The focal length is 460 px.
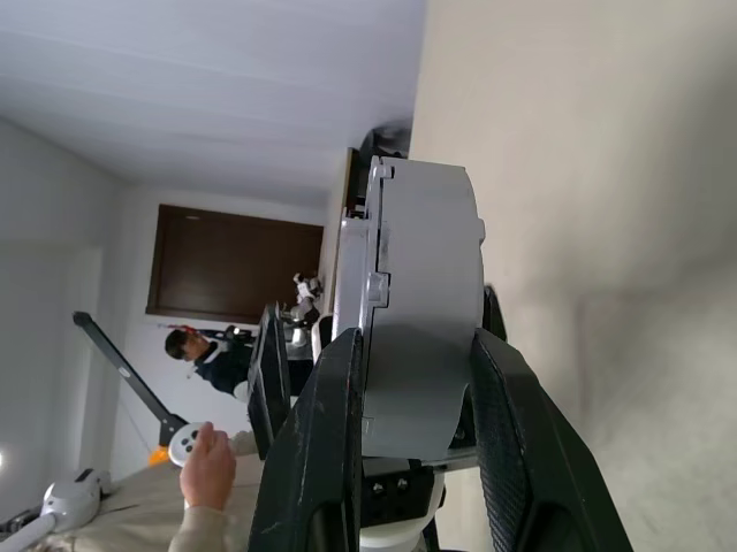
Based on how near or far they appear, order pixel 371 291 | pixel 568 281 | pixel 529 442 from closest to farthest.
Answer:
pixel 529 442 → pixel 371 291 → pixel 568 281

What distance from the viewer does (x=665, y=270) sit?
188 millimetres

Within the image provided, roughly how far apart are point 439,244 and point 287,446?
55 millimetres

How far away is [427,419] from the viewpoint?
0.340ft

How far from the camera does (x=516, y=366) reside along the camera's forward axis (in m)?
0.083

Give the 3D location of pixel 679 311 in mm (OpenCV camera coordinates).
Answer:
(125, 15, 178)

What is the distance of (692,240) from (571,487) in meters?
0.157

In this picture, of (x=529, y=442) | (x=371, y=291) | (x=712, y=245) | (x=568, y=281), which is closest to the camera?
(x=529, y=442)

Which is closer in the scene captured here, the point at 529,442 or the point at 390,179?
the point at 529,442

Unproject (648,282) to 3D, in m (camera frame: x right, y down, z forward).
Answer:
(0.124, 0.004, 0.196)

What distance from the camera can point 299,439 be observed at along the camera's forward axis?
67 millimetres

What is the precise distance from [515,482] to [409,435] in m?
0.042

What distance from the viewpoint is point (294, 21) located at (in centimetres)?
92.5

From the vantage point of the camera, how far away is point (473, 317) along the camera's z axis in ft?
0.322

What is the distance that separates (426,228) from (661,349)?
5.53 inches

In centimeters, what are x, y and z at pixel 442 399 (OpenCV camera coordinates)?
(1.8, 2.8, 10.1)

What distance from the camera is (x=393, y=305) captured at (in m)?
0.097

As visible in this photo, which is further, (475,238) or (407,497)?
(407,497)

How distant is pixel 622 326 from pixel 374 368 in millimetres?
161

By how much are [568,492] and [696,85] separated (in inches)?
8.00

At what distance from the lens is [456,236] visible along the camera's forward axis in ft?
0.339

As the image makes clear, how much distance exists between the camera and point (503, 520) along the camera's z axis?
0.232 feet

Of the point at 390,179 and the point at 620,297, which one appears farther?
the point at 620,297
